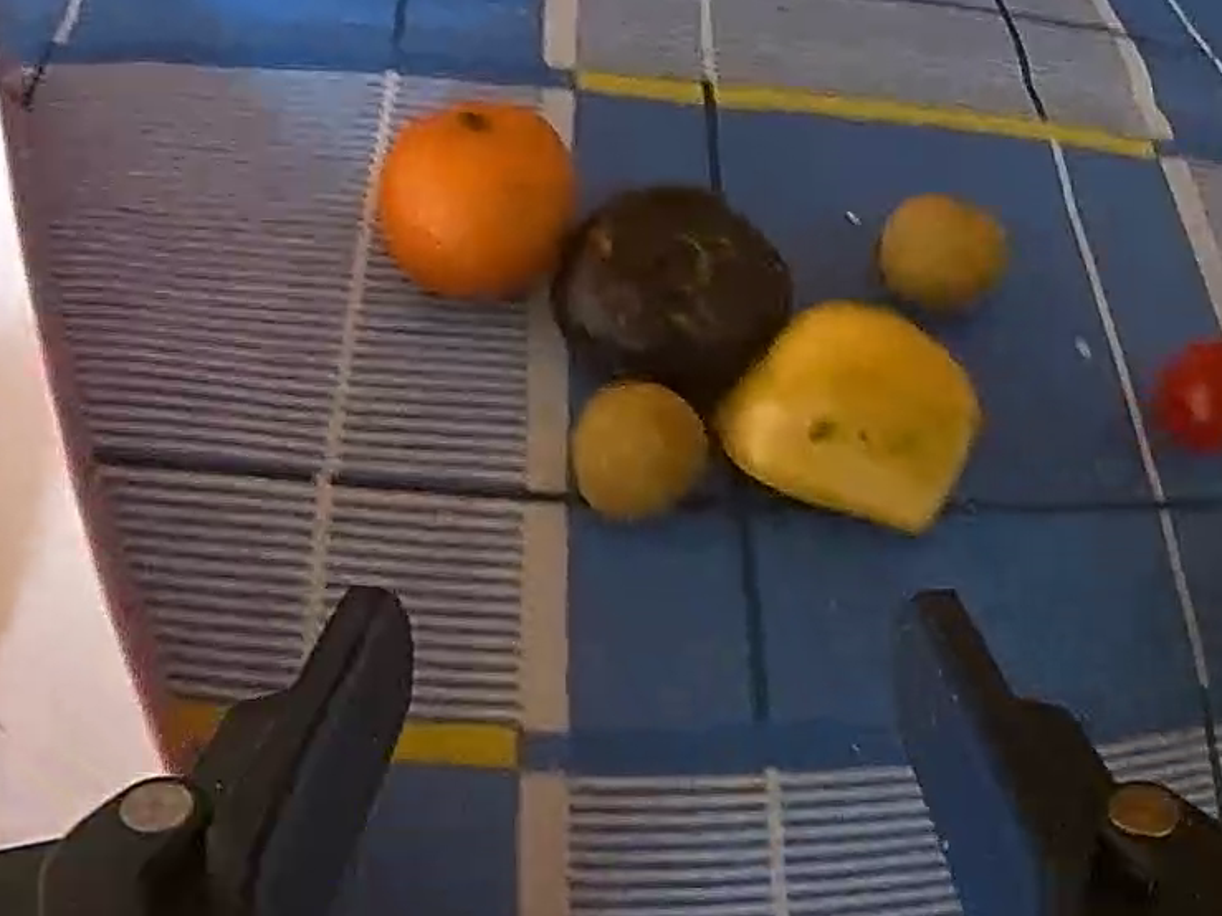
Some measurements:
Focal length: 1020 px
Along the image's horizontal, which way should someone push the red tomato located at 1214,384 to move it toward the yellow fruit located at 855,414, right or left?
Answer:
left
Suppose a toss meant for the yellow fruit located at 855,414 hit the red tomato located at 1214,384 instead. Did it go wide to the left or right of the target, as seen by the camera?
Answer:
right
